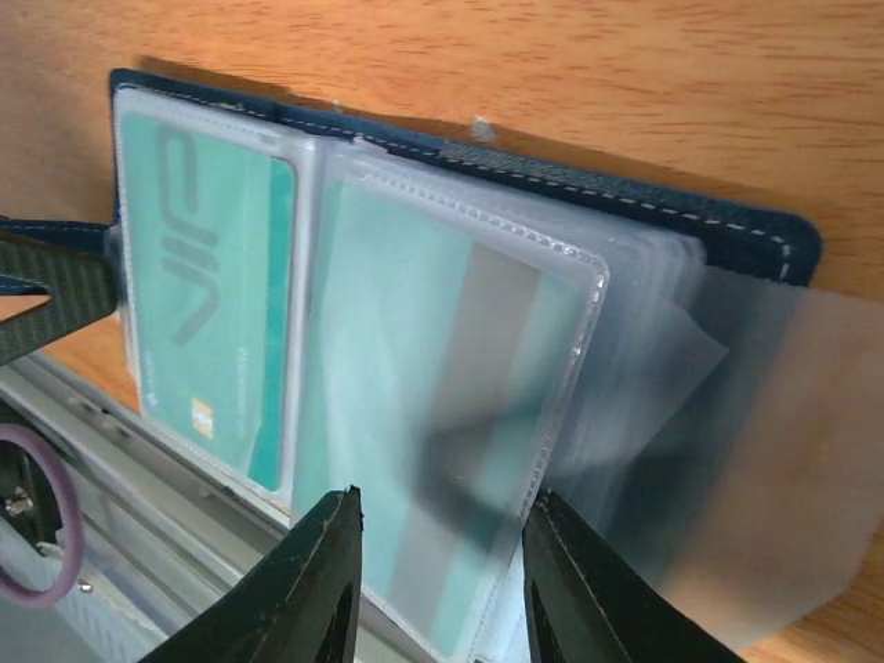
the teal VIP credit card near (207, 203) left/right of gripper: left
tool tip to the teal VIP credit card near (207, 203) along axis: 4.8cm
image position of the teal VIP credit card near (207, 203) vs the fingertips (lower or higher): higher
